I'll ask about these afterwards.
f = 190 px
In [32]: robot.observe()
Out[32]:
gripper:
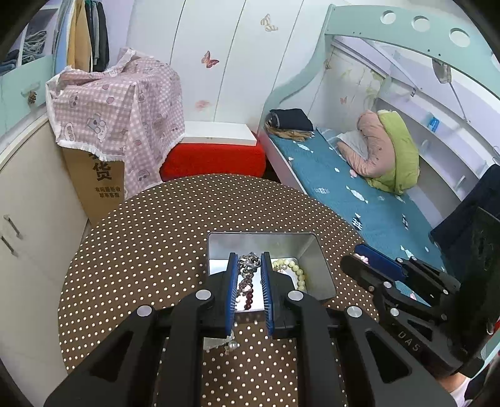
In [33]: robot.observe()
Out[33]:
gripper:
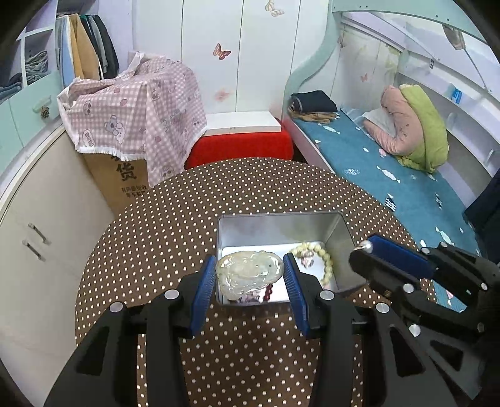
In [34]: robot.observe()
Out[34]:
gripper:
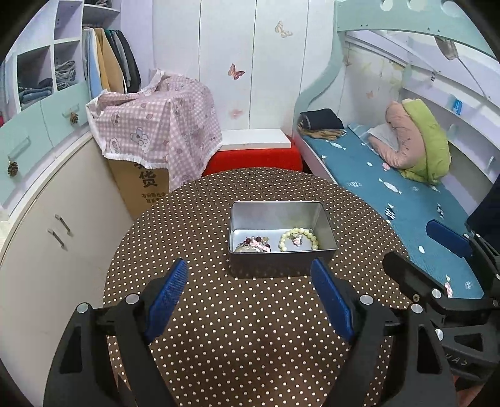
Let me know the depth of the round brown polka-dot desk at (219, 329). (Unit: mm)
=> 218
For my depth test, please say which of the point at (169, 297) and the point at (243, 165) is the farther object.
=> point at (243, 165)
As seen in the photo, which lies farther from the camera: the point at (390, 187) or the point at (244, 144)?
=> point at (244, 144)
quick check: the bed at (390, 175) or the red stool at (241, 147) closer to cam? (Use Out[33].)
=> bed
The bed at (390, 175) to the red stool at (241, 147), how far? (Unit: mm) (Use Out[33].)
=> 955
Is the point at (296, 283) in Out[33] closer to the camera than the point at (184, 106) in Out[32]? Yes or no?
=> Yes
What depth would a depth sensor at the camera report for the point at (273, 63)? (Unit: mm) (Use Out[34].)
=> 1164
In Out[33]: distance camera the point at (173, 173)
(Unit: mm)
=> 787
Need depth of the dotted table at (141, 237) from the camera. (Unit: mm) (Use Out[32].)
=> 261
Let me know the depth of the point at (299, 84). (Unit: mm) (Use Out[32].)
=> 1280
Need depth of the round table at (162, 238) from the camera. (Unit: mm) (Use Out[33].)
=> 257
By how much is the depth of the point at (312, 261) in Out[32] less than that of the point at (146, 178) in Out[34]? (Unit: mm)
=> 668
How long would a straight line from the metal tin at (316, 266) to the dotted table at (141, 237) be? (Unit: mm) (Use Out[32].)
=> 260
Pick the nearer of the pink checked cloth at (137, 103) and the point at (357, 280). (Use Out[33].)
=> point at (357, 280)
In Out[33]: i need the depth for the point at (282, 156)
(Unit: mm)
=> 1353
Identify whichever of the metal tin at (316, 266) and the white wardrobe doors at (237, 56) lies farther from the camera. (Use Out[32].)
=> white wardrobe doors
